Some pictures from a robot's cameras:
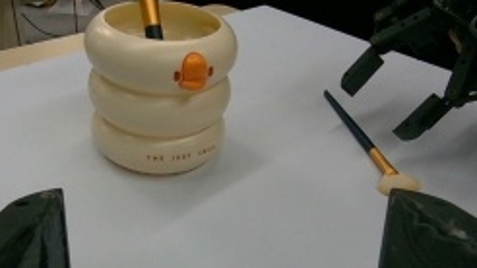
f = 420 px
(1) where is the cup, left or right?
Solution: left
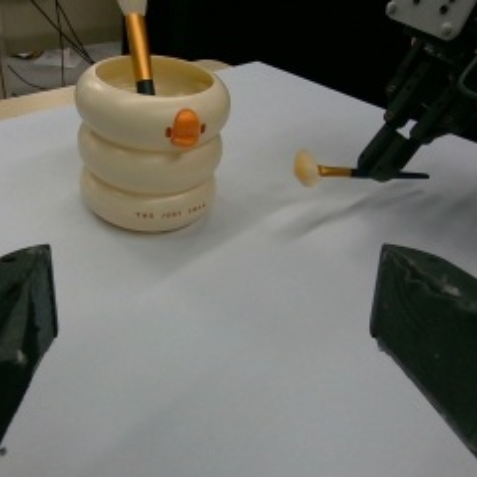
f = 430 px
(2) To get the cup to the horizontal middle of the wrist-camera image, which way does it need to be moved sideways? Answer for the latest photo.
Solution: right
